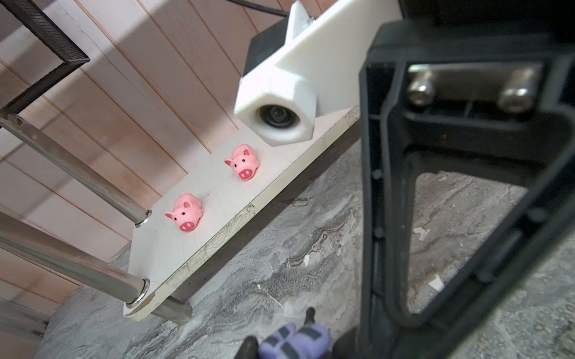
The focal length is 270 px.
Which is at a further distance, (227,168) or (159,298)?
(227,168)

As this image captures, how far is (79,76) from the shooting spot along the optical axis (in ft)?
1.606

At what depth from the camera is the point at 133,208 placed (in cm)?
41.1

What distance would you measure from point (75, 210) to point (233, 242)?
1.245ft

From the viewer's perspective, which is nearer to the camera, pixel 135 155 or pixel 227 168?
pixel 227 168

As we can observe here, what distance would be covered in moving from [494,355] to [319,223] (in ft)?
0.609

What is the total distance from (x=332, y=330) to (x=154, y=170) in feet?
1.611

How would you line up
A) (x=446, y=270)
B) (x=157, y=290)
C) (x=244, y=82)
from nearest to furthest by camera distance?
1. (x=244, y=82)
2. (x=446, y=270)
3. (x=157, y=290)

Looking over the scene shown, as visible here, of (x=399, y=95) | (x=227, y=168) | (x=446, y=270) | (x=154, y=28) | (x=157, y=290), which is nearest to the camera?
(x=399, y=95)

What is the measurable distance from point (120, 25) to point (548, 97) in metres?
0.584

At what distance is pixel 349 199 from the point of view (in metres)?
0.294

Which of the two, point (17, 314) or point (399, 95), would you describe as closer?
point (399, 95)

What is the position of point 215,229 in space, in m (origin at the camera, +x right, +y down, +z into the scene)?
(-0.074, 0.050, 0.288)

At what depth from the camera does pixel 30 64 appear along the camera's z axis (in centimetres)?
45.9

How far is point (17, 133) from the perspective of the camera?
0.340 metres

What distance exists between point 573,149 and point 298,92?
3.34 inches

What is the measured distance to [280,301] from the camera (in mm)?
259

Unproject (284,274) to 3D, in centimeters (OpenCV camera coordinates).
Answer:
(-0.2, 9.5, 27.8)

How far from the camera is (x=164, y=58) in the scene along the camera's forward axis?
51.6 cm

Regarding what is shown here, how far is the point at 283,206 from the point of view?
0.355m

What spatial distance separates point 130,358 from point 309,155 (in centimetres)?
32.0

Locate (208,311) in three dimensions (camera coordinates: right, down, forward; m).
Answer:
(-0.090, 0.144, 0.310)

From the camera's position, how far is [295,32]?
0.110m
